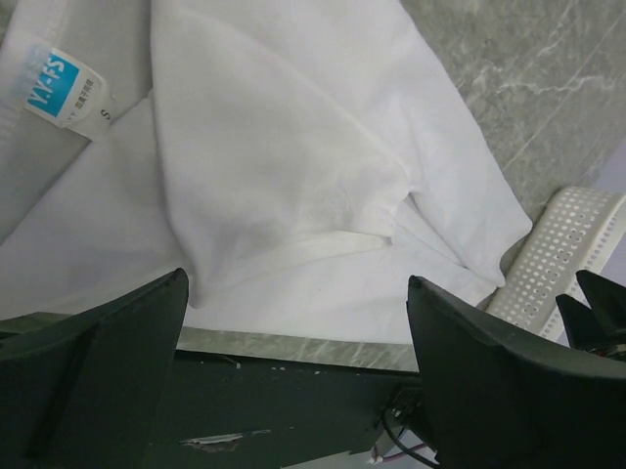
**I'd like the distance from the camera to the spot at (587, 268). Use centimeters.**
53.5 centimeters

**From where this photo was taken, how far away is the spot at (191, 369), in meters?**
0.251 meters

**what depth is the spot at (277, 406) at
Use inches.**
13.3 inches

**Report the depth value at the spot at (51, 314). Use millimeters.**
179 millimeters

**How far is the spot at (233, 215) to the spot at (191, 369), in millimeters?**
110 millimeters

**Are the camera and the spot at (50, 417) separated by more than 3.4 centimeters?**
yes

